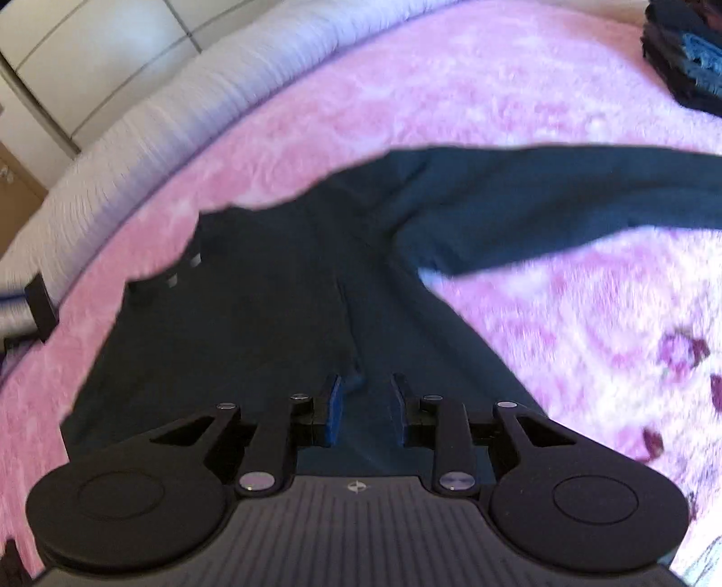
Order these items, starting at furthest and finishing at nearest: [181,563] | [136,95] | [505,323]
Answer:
[136,95] → [505,323] → [181,563]

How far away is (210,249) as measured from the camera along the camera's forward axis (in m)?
0.357

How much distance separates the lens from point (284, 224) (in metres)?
0.330

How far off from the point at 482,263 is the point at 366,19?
691 millimetres

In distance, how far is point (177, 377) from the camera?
0.281m

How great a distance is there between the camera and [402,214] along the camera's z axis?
11.00 inches

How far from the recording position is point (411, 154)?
314 mm

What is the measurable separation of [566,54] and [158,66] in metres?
1.880

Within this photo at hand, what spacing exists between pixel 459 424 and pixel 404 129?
37.7 cm

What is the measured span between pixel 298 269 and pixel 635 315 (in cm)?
27.3

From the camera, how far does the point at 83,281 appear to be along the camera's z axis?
0.523 m

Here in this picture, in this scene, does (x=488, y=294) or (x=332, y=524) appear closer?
(x=332, y=524)

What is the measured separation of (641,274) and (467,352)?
15.1 centimetres

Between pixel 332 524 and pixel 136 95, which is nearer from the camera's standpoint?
pixel 332 524

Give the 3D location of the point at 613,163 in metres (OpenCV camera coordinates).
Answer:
(0.243, -0.135, 0.227)

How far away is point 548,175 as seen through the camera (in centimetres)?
24.7

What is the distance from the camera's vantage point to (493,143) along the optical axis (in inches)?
11.93

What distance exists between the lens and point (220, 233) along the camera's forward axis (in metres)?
0.364

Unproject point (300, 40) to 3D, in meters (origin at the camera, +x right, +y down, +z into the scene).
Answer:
(-0.116, -0.547, 0.526)

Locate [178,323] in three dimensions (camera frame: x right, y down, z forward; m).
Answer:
(-0.188, 0.019, 0.318)

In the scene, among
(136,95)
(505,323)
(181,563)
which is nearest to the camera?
(181,563)

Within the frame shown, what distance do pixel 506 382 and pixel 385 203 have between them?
18.8cm

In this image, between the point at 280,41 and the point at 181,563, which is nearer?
the point at 181,563
